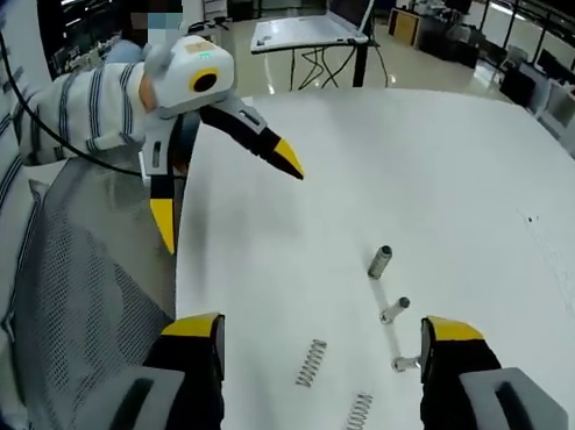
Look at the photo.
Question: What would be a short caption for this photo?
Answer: Gripper above springs and metal pins

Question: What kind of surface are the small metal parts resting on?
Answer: A smooth white tabletop

Question: Guess how far the pins seen at (x=381, y=262) is from the lens.
Answer: 233mm

Question: What's the depth to the point seen at (x=332, y=9)?
Answer: 559mm

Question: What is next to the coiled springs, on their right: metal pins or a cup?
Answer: Metal pins

Question: distance camera the surface at (x=388, y=43)
Answer: 3471mm

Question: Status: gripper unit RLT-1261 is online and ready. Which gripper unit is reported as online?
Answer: RLT-1261

